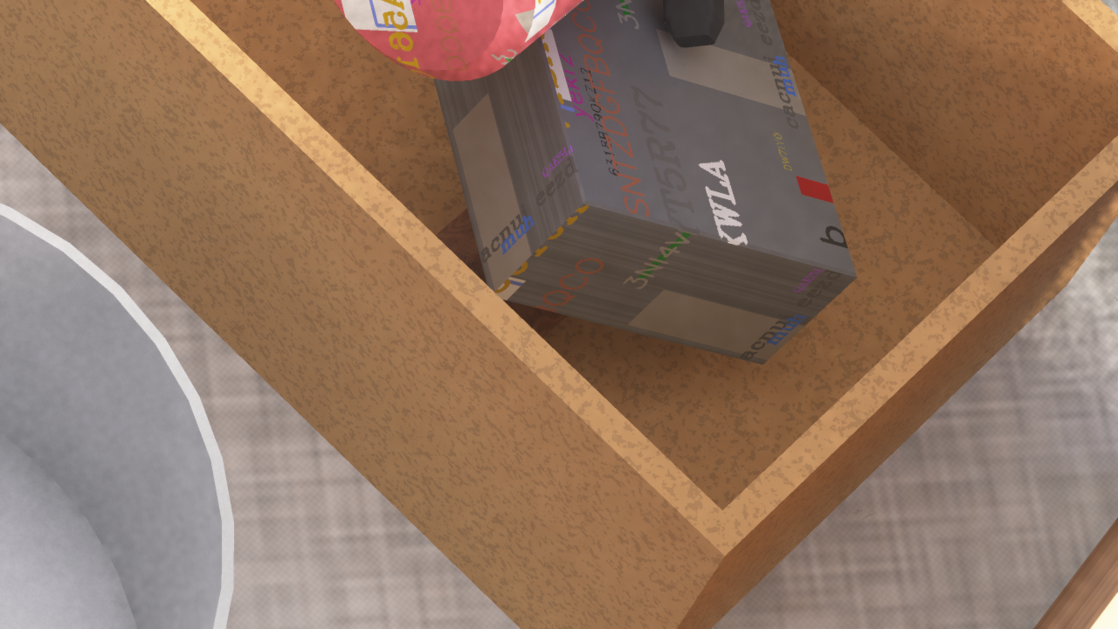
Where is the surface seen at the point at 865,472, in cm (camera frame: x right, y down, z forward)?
(8.6, 4.4, 132.9)

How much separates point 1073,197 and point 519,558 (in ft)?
0.579

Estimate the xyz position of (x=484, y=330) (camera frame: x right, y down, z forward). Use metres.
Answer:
(-0.019, 0.004, 1.208)

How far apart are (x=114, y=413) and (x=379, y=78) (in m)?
0.174

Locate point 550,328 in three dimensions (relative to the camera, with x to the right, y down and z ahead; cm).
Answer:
(-0.2, 0.4, 131.8)

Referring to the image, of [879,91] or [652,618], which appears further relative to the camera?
[879,91]

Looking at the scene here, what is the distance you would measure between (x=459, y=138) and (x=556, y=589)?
0.127m

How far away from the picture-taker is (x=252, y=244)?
1.270 meters

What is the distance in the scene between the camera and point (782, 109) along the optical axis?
52.27 inches

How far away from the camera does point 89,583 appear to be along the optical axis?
1278 mm

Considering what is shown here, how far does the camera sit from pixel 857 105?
1.390 meters

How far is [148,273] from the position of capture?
1325mm

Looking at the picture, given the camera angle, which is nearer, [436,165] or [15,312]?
[15,312]

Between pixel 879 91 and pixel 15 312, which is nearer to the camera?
pixel 15 312

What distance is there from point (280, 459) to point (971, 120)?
22.0 centimetres

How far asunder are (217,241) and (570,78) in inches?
4.14

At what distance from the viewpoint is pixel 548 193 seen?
4.132ft

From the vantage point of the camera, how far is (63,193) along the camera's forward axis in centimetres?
133.0

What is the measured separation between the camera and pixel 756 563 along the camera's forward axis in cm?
127.9

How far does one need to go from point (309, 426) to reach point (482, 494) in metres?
0.070

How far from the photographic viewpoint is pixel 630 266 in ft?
4.182
